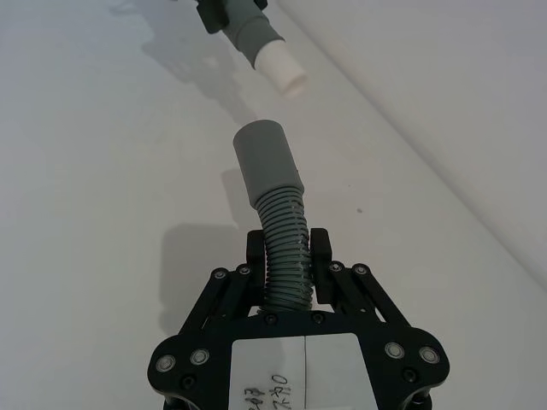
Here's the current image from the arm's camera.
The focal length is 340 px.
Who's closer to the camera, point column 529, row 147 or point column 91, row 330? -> point column 91, row 330
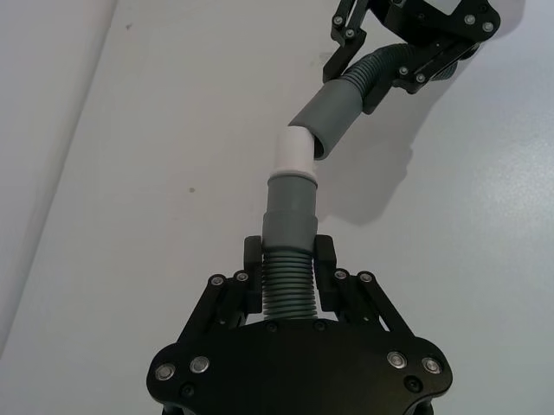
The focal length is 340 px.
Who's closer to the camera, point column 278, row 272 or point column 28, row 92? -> point column 278, row 272
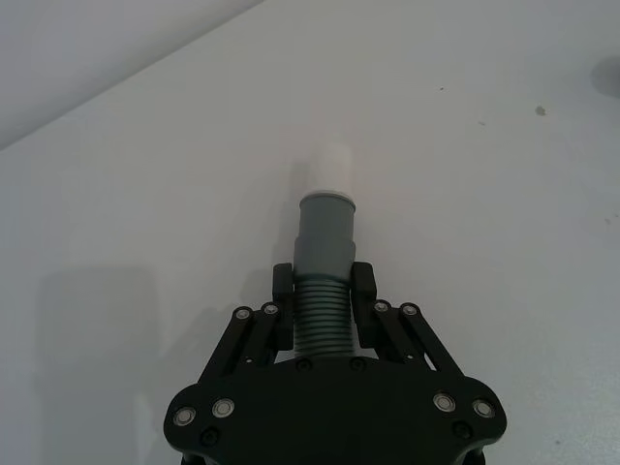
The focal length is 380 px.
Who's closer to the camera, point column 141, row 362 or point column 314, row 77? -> point column 141, row 362
